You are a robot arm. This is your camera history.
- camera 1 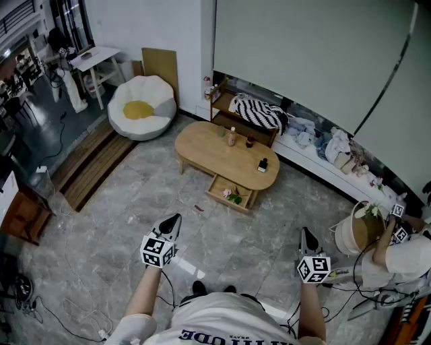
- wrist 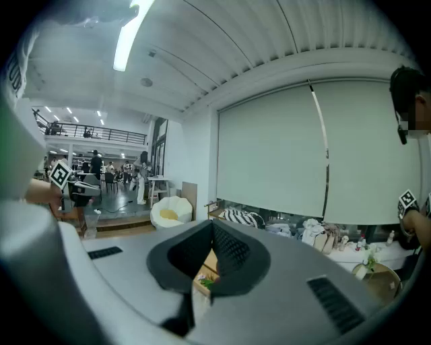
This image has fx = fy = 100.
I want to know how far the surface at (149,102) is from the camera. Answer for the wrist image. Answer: 6.2 feet
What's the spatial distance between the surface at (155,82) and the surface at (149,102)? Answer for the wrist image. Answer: 2.2 feet
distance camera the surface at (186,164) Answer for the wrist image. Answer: 7.9 feet
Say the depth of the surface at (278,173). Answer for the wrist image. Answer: 4.1 feet
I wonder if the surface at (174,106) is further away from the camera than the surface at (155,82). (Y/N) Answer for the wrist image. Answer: Y
